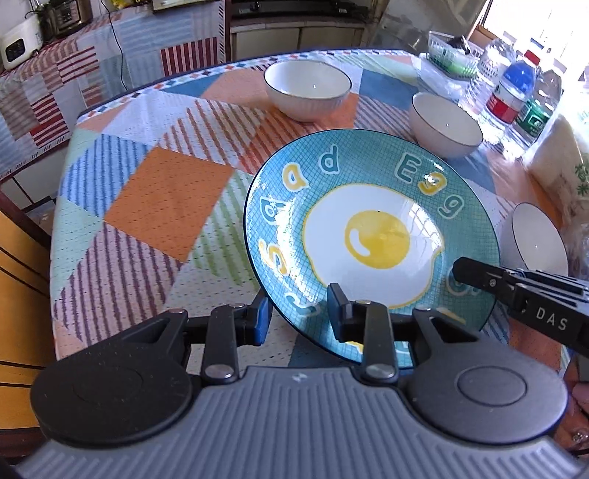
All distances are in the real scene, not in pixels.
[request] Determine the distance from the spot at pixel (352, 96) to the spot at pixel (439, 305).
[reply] They're about 14.8 in apart.
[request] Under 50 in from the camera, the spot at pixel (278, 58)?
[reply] Yep
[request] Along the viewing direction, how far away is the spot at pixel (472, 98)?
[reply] That's 16.1 in.
